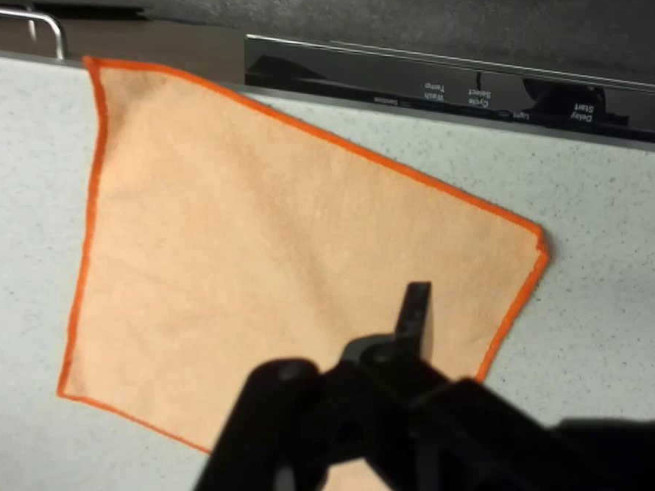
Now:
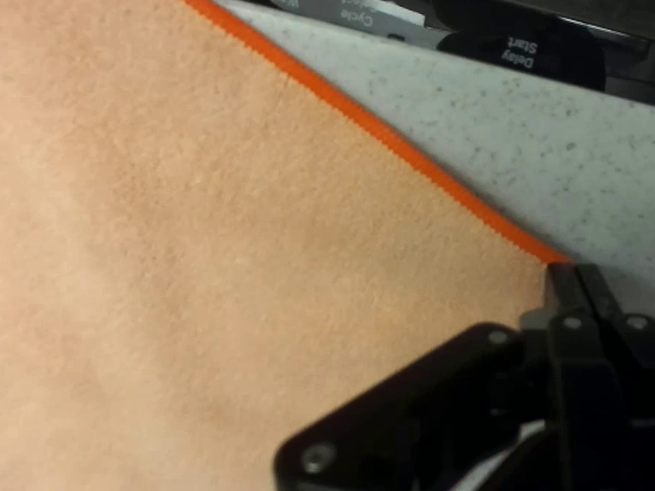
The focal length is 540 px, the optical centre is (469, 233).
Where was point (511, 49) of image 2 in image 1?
[577, 111]
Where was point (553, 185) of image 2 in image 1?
[602, 202]
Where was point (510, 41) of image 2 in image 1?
[575, 106]
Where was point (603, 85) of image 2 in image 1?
[640, 127]
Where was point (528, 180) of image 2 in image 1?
[587, 200]
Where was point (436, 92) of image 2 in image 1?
[530, 156]
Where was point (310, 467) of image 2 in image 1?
on the gripper
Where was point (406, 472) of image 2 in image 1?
on the gripper
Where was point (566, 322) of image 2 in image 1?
on the gripper
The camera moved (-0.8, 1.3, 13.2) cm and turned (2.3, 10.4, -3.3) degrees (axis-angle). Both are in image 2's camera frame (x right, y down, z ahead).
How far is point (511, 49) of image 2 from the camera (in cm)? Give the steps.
In image 1: (577, 111)
Lens distortion: small
With the camera's turn undone = (577, 111) rotated by (-2.3, -10.4, 3.3) degrees = (483, 139)
Disparity in y = 139 − 49 = 90 px
Pixels from centre = 139 − 233 = -94 px
Depth = (focal length × move down − pixels from centre × move ahead) ÷ disparity = (540 × 1.3 − (-94) × 13.2) ÷ 90 = (702 − (-1240.8)) ÷ 90 = 1942.8 ÷ 90 = 21.6 cm
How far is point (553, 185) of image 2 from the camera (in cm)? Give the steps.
In image 1: (602, 202)
Lens distortion: small
With the camera's turn undone = (602, 202) rotated by (-2.3, -10.4, 3.3) degrees = (502, 229)
Disparity in x = 502 − 553 = -51 px
Pixels from centre = 502 − 469 = 33 px
Depth = (focal length × move right − pixels from centre × move ahead) ÷ disparity = (540 × (-0.8) − 33 × 13.2) ÷ (-51) = (-432 − 435.6) ÷ (-51) = -867.6 ÷ (-51) = 17.0 cm
